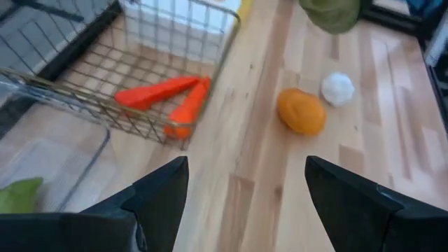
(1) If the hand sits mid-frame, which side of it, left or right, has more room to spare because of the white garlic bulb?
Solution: Left
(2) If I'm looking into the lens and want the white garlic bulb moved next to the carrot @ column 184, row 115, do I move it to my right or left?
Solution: Right
